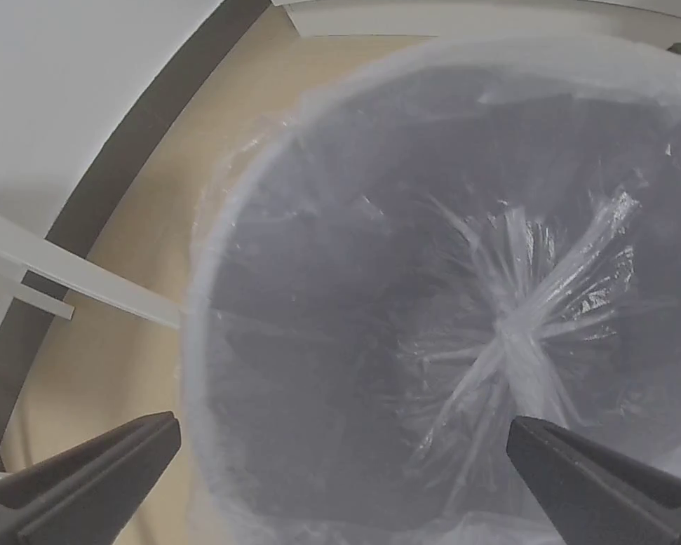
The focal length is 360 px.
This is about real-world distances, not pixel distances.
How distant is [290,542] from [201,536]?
0.355 meters

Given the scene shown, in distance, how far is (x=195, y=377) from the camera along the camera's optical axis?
12.4 cm

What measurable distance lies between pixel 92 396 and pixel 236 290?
0.524 m

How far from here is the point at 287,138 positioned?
0.154 metres

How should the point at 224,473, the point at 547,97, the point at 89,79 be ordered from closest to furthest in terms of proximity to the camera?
the point at 224,473
the point at 547,97
the point at 89,79

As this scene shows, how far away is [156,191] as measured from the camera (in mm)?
622

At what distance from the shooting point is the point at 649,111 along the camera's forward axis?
0.111 metres

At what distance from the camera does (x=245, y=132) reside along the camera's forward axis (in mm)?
582

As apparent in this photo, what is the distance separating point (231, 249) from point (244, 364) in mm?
47

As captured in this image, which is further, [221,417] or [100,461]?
[221,417]

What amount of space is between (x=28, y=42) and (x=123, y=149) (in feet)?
0.895

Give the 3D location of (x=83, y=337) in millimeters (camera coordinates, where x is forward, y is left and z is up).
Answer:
(555, 450, -120)

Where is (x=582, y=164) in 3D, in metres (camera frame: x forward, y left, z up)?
(0.153, -0.118, 0.051)

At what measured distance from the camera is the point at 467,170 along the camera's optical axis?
0.583 feet

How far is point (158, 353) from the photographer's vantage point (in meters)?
0.463

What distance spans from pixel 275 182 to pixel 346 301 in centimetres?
7.3

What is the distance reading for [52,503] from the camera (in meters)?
0.048

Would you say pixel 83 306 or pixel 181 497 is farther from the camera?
pixel 83 306

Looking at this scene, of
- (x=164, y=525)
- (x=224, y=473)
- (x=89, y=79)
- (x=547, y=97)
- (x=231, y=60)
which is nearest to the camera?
(x=224, y=473)

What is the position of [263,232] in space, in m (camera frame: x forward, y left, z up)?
(0.157, 0.034, 0.017)

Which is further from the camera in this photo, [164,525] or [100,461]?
[164,525]

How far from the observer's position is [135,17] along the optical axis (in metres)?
0.546

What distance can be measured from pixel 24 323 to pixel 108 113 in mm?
440
